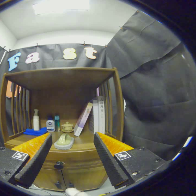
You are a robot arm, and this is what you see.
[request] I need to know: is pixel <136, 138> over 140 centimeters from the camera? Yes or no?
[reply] No.
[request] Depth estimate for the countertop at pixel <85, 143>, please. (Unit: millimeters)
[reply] 355
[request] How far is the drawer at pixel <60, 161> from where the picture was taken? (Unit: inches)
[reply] 9.4
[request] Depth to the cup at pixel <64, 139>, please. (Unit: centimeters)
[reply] 29.9
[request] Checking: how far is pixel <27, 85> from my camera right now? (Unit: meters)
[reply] 0.405
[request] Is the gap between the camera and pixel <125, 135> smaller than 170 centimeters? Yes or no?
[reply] Yes.
